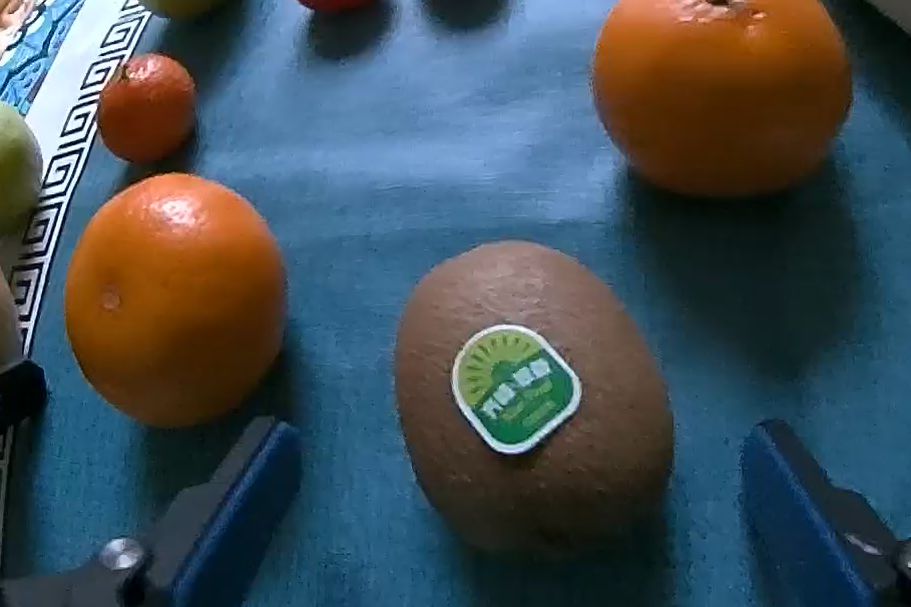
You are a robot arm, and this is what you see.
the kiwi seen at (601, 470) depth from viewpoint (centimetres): 9.4
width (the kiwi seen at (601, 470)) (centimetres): 4.6
